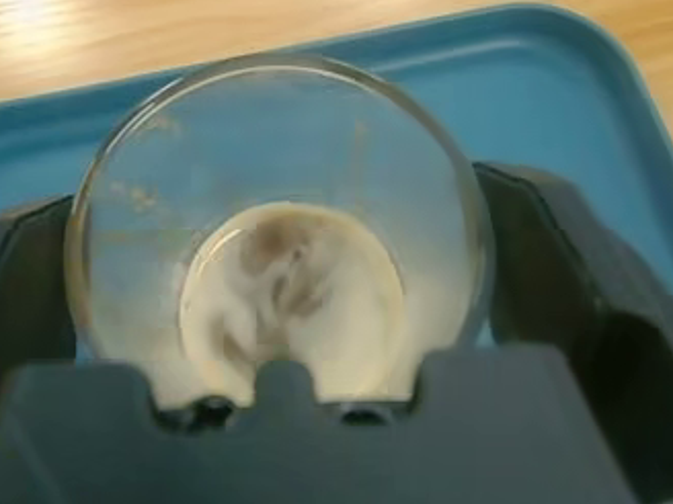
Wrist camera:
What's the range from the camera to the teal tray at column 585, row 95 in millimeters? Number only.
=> 216
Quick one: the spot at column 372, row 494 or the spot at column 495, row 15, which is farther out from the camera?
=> spot at column 495, row 15
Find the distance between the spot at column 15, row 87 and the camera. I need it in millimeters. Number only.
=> 202
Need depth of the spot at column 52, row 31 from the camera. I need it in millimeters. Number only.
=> 210
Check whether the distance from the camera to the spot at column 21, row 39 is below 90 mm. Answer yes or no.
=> No.
